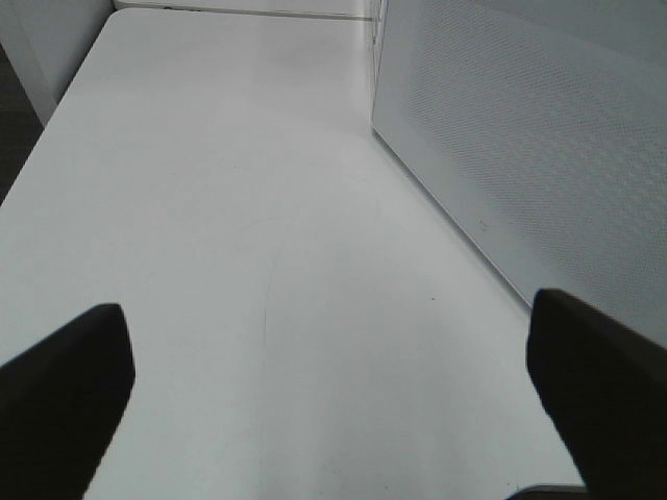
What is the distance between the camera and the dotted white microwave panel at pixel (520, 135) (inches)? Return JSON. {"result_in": 13.9}
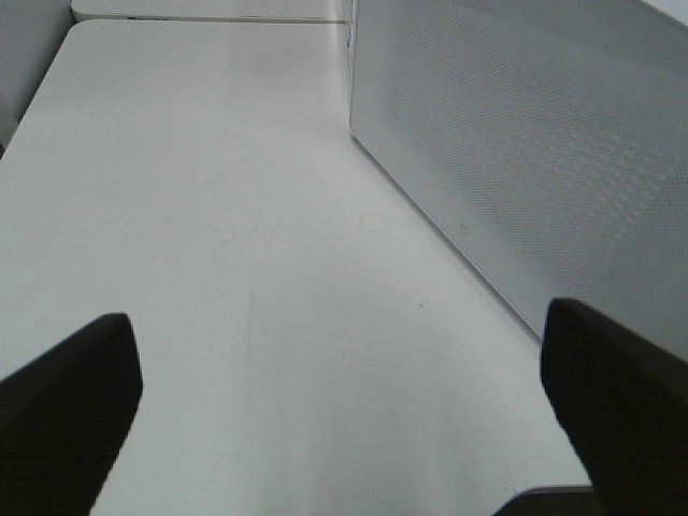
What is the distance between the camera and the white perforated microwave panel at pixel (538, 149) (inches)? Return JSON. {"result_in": 13.1}
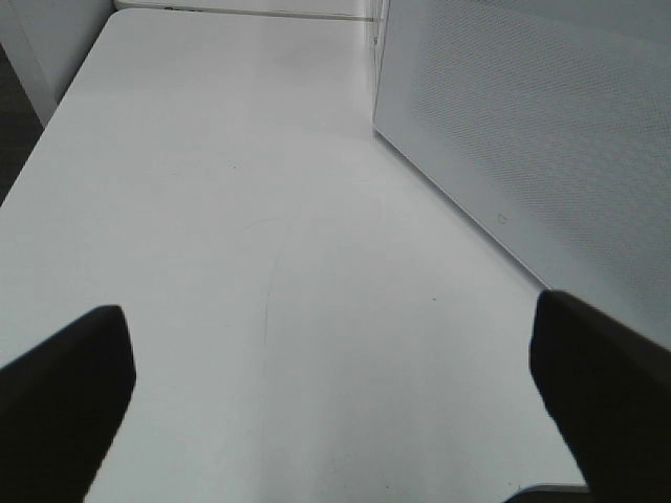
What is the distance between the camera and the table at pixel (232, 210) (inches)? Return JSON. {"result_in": 18.6}
